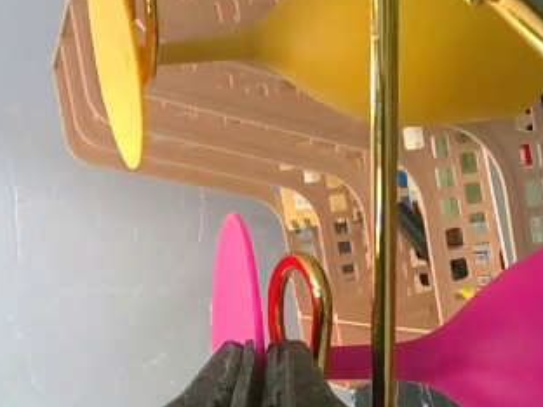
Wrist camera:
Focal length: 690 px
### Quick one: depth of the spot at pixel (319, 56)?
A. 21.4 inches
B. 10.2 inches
B.

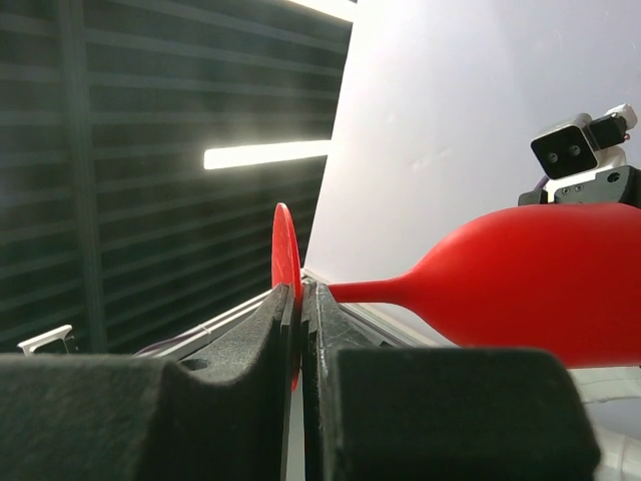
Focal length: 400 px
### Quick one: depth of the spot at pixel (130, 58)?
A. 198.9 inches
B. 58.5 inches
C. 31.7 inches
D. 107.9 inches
B.

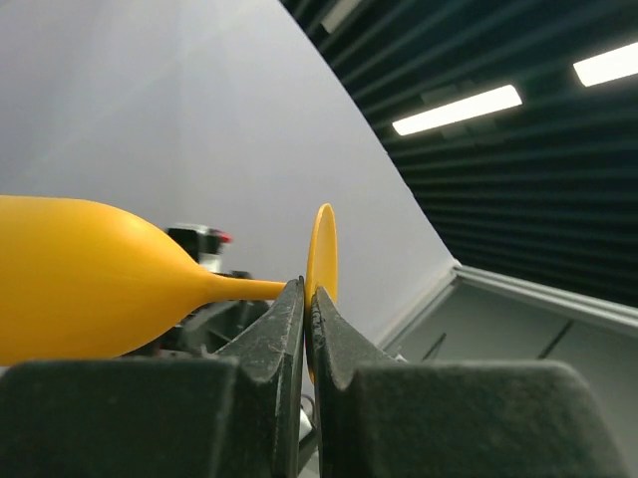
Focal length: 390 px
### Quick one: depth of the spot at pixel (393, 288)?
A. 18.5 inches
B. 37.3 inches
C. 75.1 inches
B.

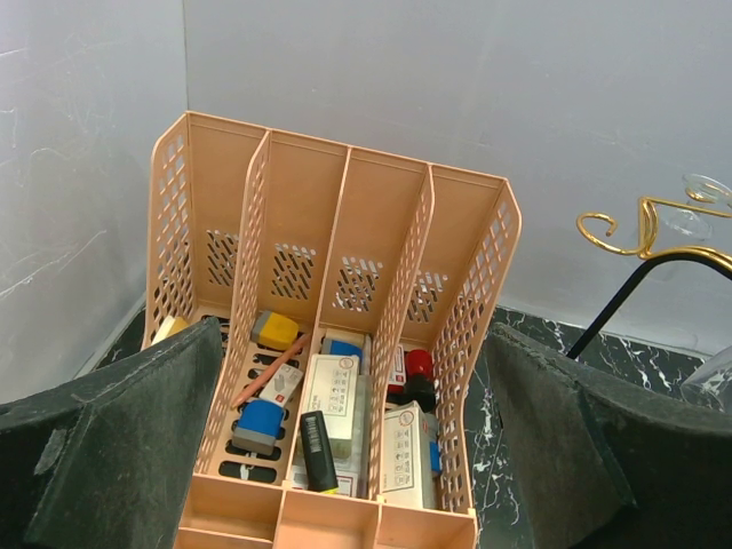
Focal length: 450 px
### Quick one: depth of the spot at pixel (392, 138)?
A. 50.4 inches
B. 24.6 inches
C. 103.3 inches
B.

